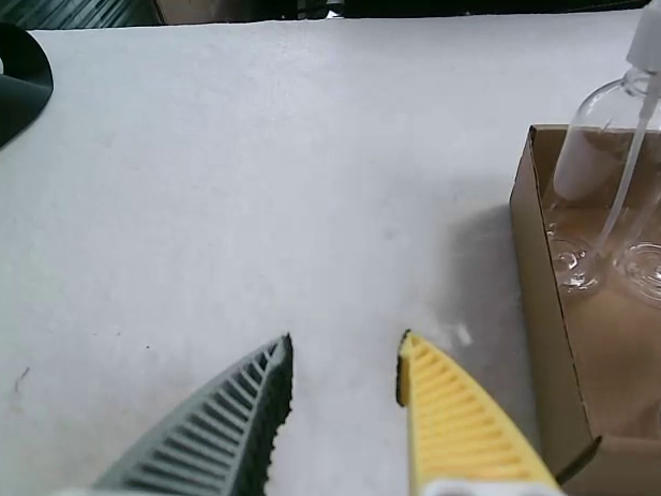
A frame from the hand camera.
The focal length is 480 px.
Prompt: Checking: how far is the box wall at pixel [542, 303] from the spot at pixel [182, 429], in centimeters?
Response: I get 15.3 centimeters.

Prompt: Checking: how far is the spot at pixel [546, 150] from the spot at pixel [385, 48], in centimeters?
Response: I get 20.0 centimeters.

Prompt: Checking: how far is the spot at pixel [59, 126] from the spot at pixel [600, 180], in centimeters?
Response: I get 35.0 centimeters.

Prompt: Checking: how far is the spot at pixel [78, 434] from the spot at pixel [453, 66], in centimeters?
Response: I get 33.1 centimeters.

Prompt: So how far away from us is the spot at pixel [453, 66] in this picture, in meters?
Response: Depth: 0.361 meters.

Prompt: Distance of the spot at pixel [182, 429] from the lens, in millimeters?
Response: Maybe 89 millimeters.

